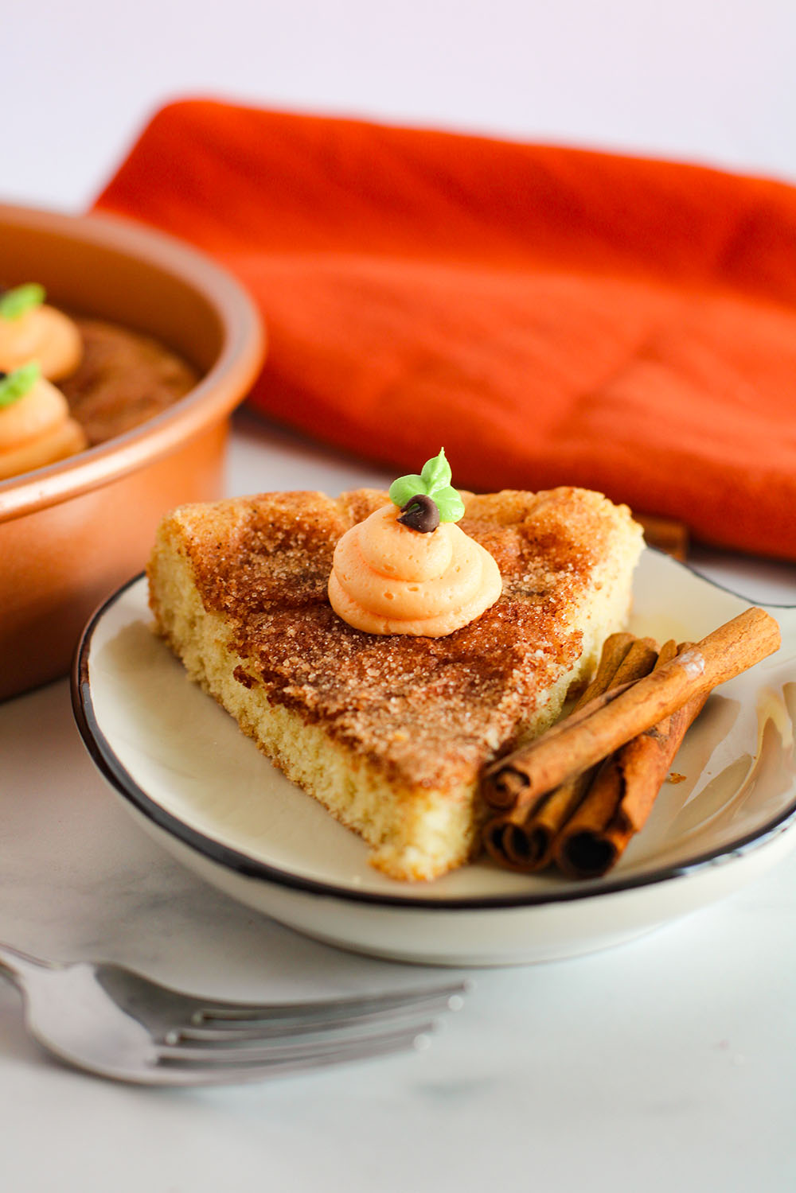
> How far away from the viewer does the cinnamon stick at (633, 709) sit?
Around 352 mm
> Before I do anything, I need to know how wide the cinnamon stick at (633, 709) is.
Around 10 mm
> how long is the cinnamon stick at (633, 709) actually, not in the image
Around 70 mm
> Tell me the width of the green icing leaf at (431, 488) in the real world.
Around 15 mm
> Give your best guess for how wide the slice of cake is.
Around 94 mm
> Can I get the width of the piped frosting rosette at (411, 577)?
Around 37 mm
